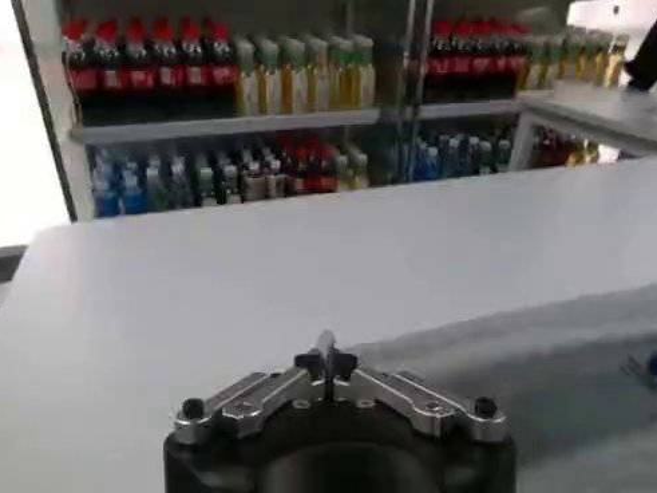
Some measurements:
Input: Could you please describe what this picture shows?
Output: A robotic gripper is held over a white table with a greyish cloth-like sheet on its right side, with shelves of bottled drinks in the background.
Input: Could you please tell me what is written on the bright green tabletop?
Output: The tabletop is white, with no visible writing.
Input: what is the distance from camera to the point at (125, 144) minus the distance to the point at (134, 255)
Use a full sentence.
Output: The extra depth of the point at (125, 144) over the point at (134, 255) is 92.1cm.
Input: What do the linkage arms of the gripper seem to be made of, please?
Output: They seem to be made of silvery metal.
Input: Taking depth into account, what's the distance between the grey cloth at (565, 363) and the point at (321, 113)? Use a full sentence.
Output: The distance of the grey cloth at (565, 363) from the point at (321, 113) is about 112.3cm.
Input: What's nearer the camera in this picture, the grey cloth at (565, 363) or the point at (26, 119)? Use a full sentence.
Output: Between the grey cloth at (565, 363) and the point at (26, 119), the one that comes first in depth is the grey cloth at (565, 363).
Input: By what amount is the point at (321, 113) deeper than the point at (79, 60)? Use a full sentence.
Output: How much farther the point at (321, 113) is than the point at (79, 60) from the camera: 25.6cm.
